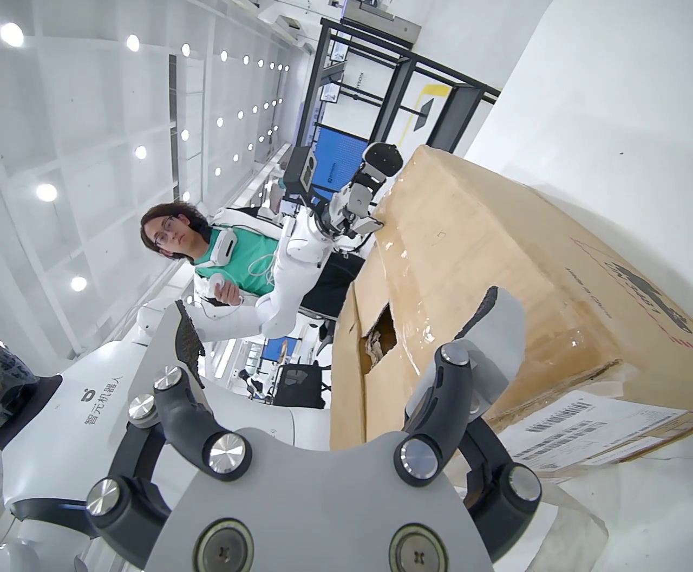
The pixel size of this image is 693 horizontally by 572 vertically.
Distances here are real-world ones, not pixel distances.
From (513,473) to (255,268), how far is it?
1.10m

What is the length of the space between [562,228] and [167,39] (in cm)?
528.8

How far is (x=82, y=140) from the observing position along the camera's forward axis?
9.615ft

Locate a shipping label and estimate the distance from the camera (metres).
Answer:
(584, 427), 0.123 metres

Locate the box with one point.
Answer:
[476, 259]

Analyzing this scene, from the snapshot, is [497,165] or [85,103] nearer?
[497,165]

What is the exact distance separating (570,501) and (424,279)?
8.98 inches

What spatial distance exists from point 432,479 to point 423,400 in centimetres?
2.4

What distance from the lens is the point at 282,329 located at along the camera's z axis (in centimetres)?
74.6

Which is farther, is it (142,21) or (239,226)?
(142,21)

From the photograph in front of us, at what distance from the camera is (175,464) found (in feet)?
1.26

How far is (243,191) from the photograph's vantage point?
5921 millimetres

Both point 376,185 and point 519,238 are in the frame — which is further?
point 376,185

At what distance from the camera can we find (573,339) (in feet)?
0.34

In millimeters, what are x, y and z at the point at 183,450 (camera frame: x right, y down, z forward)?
(-36, 41, 63)

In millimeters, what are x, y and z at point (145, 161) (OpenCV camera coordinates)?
(-2828, -1832, 3859)

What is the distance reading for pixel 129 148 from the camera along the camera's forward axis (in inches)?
139.86

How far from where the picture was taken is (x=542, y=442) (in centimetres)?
13.8

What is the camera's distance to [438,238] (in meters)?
0.23
